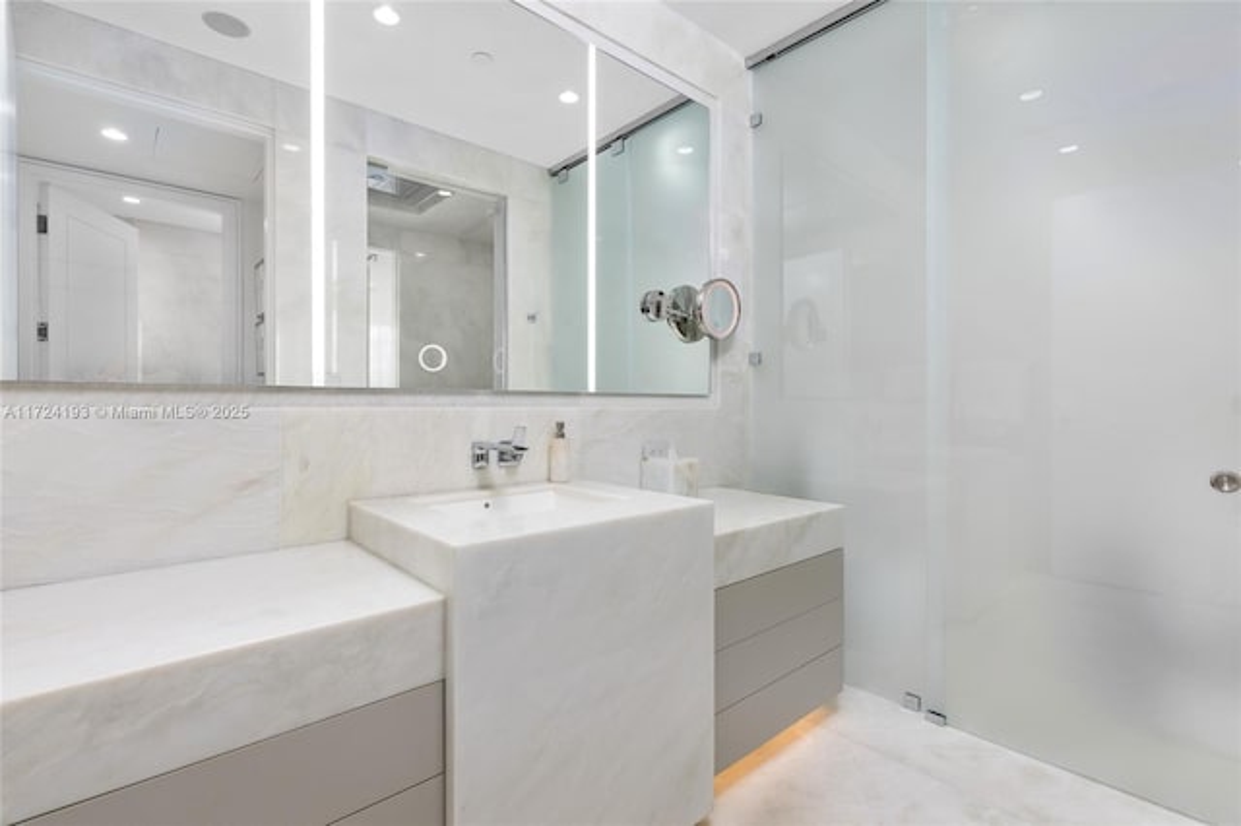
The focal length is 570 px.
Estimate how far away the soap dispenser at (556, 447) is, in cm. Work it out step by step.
Endpoints: (559, 420), (557, 482)
Physical size ≈ 18.6 cm
Apparent size = √((559 − 557)² + (482 − 420)²) = 62 px
Distance = focal length × physical size ÷ apparent size = 570 × 18.6 ÷ 62 = 171.0 cm
